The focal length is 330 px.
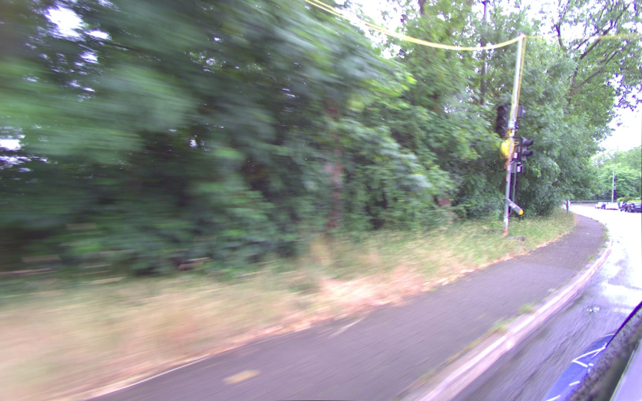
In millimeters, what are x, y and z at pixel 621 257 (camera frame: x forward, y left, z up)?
(8902, -8168, -1558)

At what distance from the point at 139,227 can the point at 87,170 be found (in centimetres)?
101

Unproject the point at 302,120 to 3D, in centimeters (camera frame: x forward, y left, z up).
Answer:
(534, 22, 117)

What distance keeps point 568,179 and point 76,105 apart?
72.9 feet

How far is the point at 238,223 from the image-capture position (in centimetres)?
503

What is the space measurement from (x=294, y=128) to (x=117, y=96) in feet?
12.2

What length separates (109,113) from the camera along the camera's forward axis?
2.61 meters

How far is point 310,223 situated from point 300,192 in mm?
579

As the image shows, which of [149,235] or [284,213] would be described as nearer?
[149,235]

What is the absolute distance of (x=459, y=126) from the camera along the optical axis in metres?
8.54

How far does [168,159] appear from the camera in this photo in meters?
5.11

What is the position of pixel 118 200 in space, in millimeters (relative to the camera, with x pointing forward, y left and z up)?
(4300, 2567, -48)

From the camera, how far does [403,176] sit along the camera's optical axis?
5673 mm

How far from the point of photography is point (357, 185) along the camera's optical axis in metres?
6.64

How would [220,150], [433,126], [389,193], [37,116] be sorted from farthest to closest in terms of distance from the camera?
[433,126] > [389,193] > [220,150] > [37,116]

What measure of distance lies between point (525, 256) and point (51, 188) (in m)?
9.10

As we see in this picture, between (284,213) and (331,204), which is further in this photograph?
(331,204)

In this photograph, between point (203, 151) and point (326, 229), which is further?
point (326, 229)

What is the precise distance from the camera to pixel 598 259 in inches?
309

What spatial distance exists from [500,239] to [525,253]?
672 millimetres

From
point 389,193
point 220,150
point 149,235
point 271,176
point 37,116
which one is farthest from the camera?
point 389,193

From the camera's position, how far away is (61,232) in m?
3.88

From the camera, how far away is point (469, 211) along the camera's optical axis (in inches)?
454
